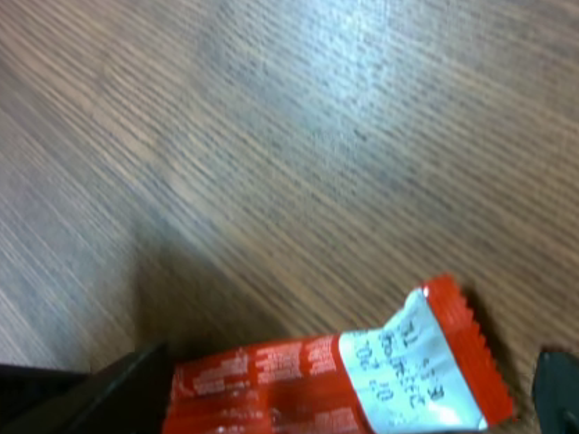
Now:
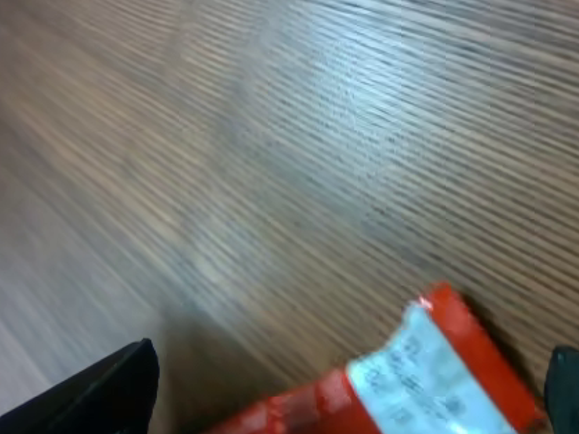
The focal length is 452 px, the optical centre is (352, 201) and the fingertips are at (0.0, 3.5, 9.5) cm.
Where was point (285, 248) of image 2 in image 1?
[263, 169]
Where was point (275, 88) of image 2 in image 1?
[263, 7]
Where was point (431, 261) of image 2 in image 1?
[405, 185]
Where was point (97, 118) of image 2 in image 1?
[70, 28]
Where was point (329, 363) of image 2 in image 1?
[301, 282]
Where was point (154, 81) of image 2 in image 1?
out of view
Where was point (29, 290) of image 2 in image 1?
out of view
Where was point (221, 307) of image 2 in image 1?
[195, 226]
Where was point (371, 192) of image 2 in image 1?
[353, 116]
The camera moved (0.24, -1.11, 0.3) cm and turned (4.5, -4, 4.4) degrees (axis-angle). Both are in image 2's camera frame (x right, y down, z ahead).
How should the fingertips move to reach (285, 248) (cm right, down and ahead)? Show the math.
Match in image 1: (263, 169)
Lens distortion: small
With the camera's turn undone = (263, 169) rotated by (-4.5, 4, -4.4) degrees = (295, 210)
Disparity in y = 210 - 248 = -38 px
Pixels from centre = 210 - 201 = 9 px
Depth = (focal length * move down - pixels from centre * move ahead) / disparity = (452 * (-1.11) - 9 * 0.3) / (-38) = (-501.72 - 2.7) / (-38) = -504.42 / (-38) = 13.3 cm
Right of the camera = (x - centre x) * depth / focal length = (285 - 352) * 13.3 / 452 = -2.0 cm
Down from the camera = (y - centre y) * depth / focal length = (248 - 201) * 13.3 / 452 = 1.4 cm
Offset = (right, down, depth) - fingertips = (-2.0, 1.4, 13.3) - (0.0, 3.5, 9.5) = (-2.0, -2.1, 3.8) cm
Would the fingertips close on that exact spot? no
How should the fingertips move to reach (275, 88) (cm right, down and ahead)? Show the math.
Match in image 1: (263, 7)
Lens distortion: small
With the camera's turn undone = (263, 7) rotated by (-4.5, 4, -4.4) degrees = (285, 56)
Disparity in y = 56 - 88 = -32 px
Pixels from centre = 56 - 201 = -145 px
Depth = (focal length * move down - pixels from centre * move ahead) / disparity = (452 * (-1.11) - (-145) * 0.3) / (-32) = (-501.72 - (-43.5)) / (-32) = -458.22 / (-32) = 14.3 cm
Right of the camera = (x - centre x) * depth / focal length = (275 - 352) * 14.3 / 452 = -2.4 cm
Down from the camera = (y - centre y) * depth / focal length = (88 - 201) * 14.3 / 452 = -3.6 cm
Offset = (right, down, depth) - fingertips = (-2.4, -3.6, 14.3) - (0.0, 3.5, 9.5) = (-2.4, -7.1, 4.8) cm
Would the fingertips close on that exact spot? no
